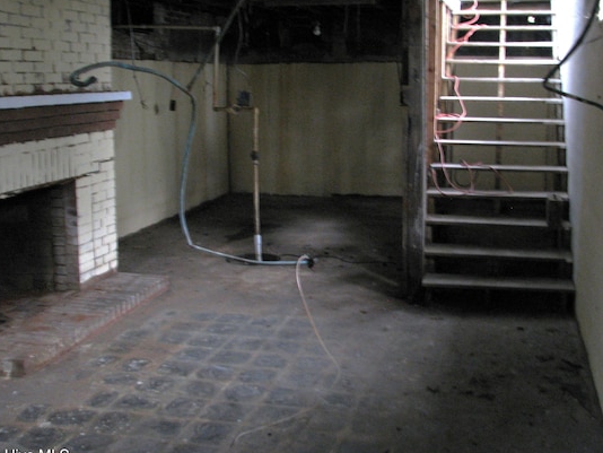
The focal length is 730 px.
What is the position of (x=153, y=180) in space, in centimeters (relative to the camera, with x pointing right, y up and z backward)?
(-178, 55, -877)

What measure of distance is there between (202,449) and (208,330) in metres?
1.72

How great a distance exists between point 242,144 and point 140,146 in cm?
265

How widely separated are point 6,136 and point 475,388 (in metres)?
3.37

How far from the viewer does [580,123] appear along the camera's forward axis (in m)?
5.31

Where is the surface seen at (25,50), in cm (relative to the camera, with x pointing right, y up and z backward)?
(-189, 120, -500)

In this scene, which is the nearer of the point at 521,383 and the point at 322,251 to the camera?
the point at 521,383

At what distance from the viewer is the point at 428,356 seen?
4.81m

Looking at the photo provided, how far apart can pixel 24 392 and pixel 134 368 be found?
66 centimetres

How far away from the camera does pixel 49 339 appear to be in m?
4.80

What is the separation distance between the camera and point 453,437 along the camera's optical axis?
373 centimetres

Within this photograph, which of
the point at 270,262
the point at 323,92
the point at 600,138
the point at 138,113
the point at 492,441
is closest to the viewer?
the point at 492,441

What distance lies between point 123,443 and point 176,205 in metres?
5.90

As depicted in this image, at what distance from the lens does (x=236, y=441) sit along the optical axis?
12.2ft

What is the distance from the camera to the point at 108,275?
20.4 feet

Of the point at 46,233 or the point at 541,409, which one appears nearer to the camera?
the point at 541,409

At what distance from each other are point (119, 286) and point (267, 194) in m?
5.08

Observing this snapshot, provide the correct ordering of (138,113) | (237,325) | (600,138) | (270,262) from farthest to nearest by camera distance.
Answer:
(138,113), (270,262), (237,325), (600,138)

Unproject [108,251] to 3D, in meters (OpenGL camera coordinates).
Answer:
(-1.62, -0.21, -6.19)

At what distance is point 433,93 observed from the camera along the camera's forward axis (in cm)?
644

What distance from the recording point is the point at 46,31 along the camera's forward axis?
5.23 meters

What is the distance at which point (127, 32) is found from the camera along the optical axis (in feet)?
25.8

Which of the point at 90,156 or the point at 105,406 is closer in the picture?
the point at 105,406
